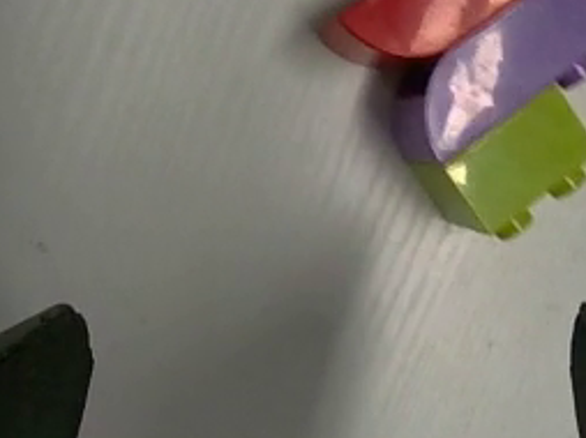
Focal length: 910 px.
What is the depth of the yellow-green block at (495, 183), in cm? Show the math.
Actual size ≈ 3.7 cm
Edges: (444, 213), (585, 131)
Size in the image = √((585 - 444)² + (213 - 131)²) = 163 px
Depth = focal length × actual size / size in the image = 910 × 3.7 / 163 = 20.7 cm
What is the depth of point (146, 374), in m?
0.217
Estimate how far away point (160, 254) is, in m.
0.215
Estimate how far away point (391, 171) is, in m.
0.224
